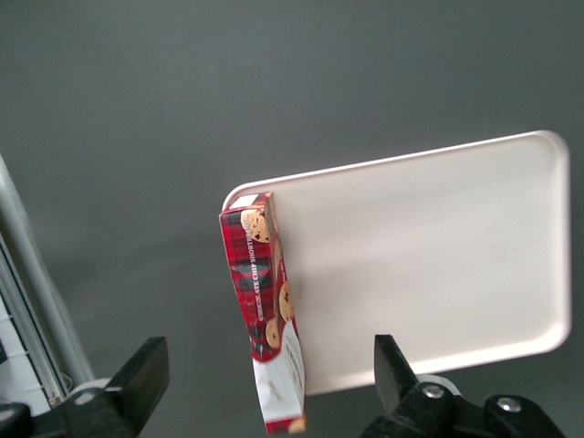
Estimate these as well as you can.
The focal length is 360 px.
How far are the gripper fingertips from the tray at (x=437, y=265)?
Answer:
roughly 9.5 inches
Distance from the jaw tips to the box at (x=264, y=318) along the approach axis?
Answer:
2.8 inches.
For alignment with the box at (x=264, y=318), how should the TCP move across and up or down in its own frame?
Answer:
Left 0.3 inches, down 0.9 inches.
